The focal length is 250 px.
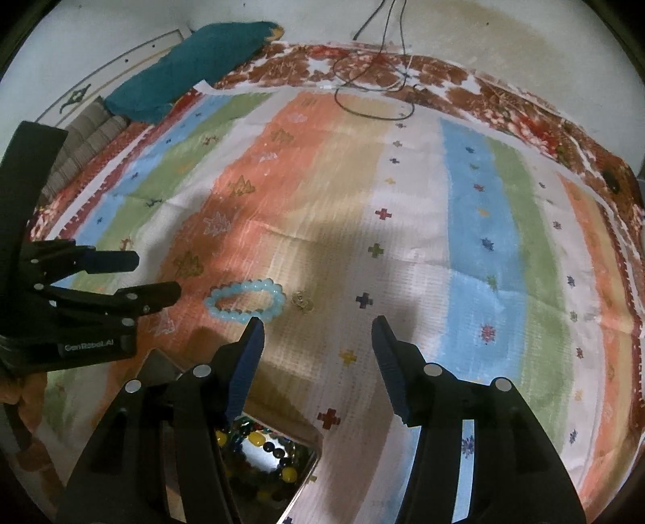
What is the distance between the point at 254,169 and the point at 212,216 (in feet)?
0.313

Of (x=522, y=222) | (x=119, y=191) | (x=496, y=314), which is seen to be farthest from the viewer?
(x=119, y=191)

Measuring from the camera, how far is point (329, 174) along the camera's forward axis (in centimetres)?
32.4

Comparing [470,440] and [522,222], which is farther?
[522,222]

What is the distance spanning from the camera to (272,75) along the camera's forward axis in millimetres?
549

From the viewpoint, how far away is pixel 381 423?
17.2 cm

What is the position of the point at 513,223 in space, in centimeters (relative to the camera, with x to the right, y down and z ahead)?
(28.1, -5.9, 28.1)

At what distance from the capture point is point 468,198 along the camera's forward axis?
30.2cm

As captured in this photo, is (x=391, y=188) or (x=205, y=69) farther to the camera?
(x=205, y=69)

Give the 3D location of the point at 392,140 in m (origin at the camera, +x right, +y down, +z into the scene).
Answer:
(0.119, -0.208, 0.369)

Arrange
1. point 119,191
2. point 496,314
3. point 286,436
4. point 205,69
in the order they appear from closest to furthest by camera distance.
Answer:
point 286,436 < point 496,314 < point 119,191 < point 205,69

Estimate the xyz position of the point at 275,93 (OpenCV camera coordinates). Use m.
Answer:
(-0.110, -0.404, 0.480)

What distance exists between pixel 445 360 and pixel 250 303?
0.637 feet

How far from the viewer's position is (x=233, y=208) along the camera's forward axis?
11.61 inches

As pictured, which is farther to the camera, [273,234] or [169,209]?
[169,209]

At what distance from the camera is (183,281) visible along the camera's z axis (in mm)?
241

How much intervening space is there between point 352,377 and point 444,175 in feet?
1.012

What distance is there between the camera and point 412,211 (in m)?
0.288

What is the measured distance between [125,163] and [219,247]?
1.314 ft

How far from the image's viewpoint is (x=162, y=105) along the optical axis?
47.2 centimetres

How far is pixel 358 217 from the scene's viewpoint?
285 mm

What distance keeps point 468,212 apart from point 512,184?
0.164 meters

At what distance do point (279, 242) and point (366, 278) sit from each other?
10.2 centimetres
